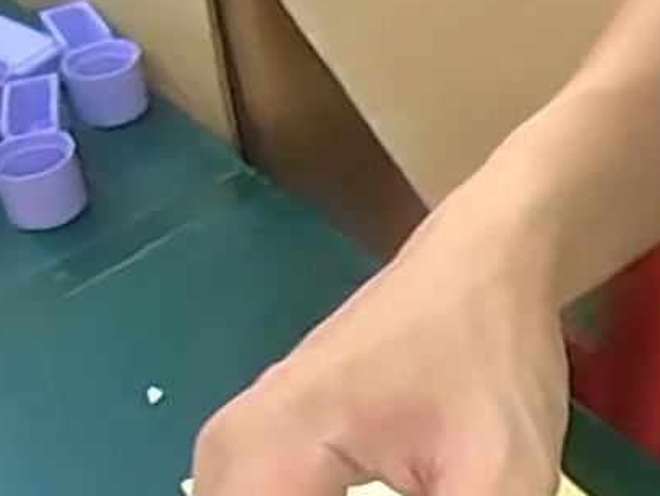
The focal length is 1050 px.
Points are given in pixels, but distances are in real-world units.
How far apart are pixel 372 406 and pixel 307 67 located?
32.9cm

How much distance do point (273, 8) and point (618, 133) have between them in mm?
248

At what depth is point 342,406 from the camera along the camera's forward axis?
0.751ft

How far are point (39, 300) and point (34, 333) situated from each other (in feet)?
0.06

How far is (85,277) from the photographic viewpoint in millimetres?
469

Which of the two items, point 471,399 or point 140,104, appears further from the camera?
point 140,104

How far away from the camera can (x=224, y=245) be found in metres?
0.48

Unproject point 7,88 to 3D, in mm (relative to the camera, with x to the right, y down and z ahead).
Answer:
(-167, -83, 546)

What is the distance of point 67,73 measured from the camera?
1.824 ft

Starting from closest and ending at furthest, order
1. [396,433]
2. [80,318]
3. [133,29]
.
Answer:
[396,433] < [80,318] < [133,29]

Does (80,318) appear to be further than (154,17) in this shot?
No

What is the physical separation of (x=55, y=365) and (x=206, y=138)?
159 mm

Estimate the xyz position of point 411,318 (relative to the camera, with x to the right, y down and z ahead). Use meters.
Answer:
(0.019, 0.017, 0.248)

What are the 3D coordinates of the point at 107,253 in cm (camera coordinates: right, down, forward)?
(-10.2, 0.3, 48.2)

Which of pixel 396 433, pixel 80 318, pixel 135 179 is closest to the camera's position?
pixel 396 433

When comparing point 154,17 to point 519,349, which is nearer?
point 519,349

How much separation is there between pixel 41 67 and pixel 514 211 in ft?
1.22

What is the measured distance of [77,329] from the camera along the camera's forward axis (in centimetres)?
44.8

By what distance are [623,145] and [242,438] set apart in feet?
0.50

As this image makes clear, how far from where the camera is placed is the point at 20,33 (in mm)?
611

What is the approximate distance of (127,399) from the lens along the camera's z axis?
1.377 ft

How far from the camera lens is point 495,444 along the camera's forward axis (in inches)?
9.08

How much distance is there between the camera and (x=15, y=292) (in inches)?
18.62
